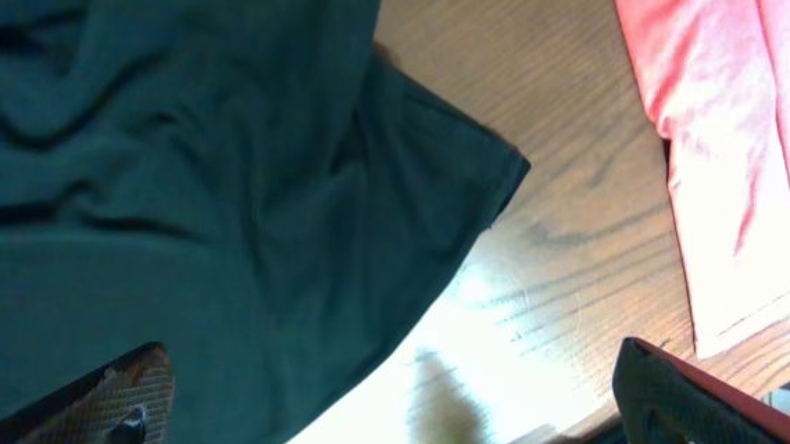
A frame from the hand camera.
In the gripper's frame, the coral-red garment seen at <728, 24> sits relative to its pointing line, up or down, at 6.2 centimetres up.
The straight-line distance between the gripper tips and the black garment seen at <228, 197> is 20.0 centimetres.
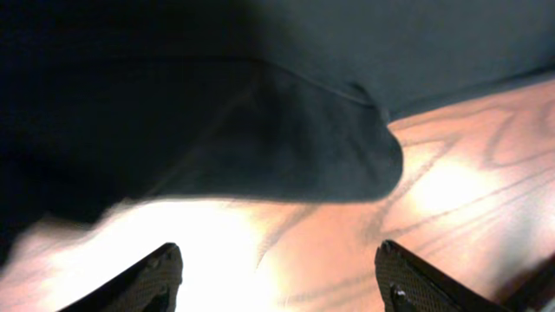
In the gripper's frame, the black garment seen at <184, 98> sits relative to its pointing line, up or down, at 4.1 centimetres up.
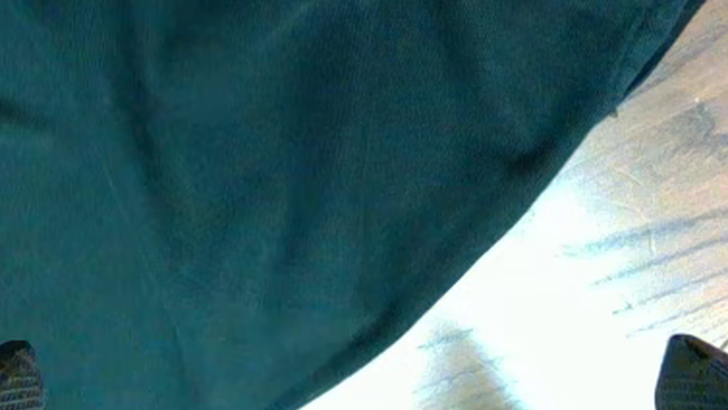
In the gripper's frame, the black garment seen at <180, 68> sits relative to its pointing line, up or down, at 1.8 centimetres up.
